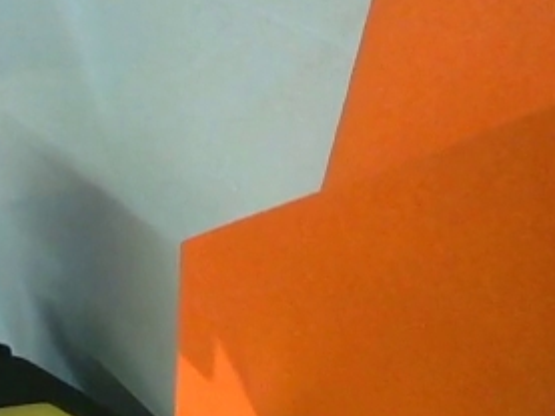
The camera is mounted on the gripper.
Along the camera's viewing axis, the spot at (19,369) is 16 cm out.
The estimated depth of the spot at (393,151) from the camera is 10 cm.
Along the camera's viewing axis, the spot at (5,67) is 21 cm out.
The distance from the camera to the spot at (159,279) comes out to 16 cm.
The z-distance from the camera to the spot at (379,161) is 11 cm.
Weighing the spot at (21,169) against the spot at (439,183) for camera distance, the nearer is the spot at (439,183).
